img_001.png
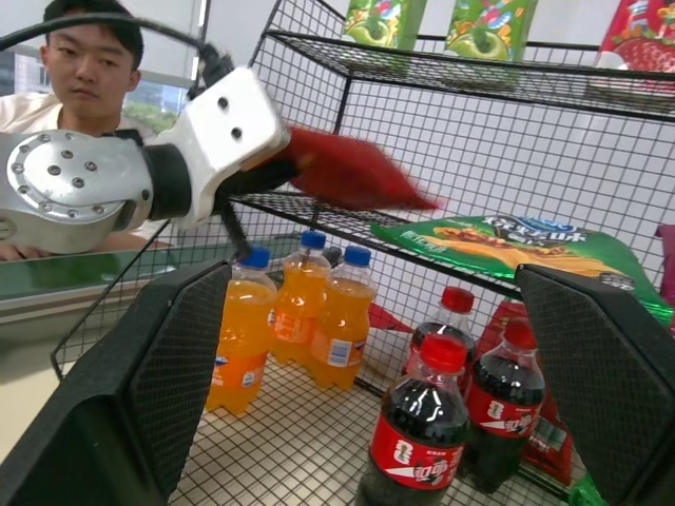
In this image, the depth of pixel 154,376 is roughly 62 millimetres.
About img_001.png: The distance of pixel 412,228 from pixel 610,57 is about 211 millimetres.
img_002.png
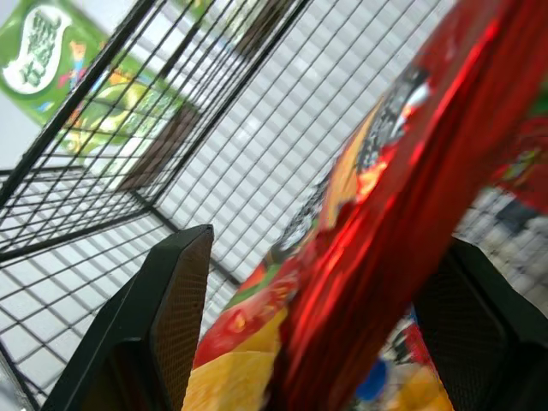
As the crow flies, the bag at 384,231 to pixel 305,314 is 24 millimetres.
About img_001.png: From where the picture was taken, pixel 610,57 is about 315 millimetres away.
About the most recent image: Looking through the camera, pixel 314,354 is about 66 millimetres away.
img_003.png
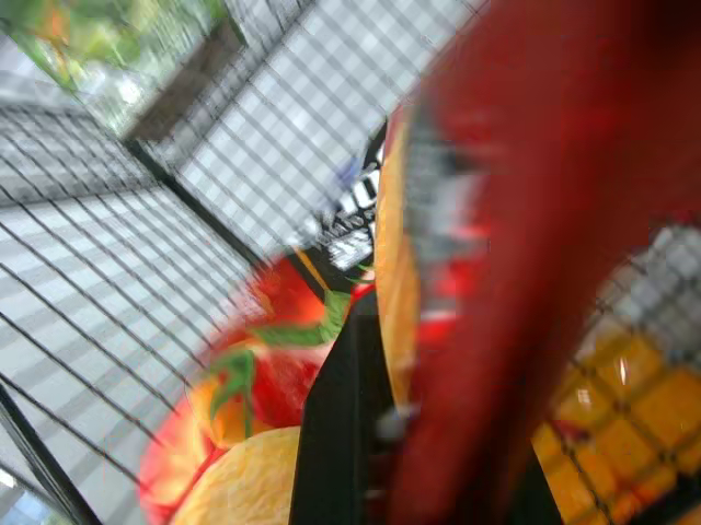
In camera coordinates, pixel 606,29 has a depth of 77 millimetres.
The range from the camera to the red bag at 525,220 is 78 millimetres.
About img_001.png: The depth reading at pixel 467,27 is 369 millimetres.
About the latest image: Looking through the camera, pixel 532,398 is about 71 millimetres away.
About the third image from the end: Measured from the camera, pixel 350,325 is 453 millimetres away.
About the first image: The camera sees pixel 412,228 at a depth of 277 millimetres.
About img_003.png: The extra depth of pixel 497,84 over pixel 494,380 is 22 millimetres.
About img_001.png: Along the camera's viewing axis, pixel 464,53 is 372 millimetres out.
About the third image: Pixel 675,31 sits 75 millimetres from the camera.
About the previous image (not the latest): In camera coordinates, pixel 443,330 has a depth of 81 millimetres.
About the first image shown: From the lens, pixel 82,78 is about 724 millimetres away.
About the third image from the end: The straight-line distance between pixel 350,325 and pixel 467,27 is 310 millimetres.
